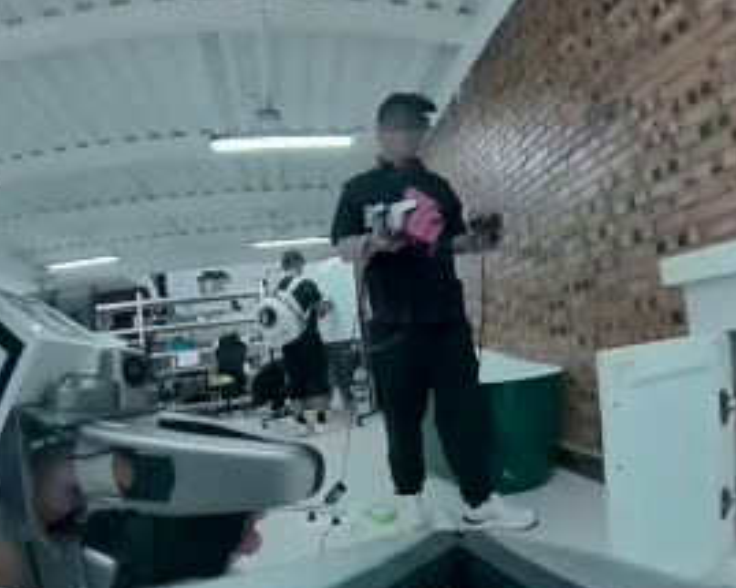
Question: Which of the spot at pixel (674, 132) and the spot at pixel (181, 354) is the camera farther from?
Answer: spot at pixel (181, 354)

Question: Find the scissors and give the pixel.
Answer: can't see any scissors

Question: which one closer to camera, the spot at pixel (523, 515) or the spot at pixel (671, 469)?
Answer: spot at pixel (671, 469)

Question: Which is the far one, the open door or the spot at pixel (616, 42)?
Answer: spot at pixel (616, 42)

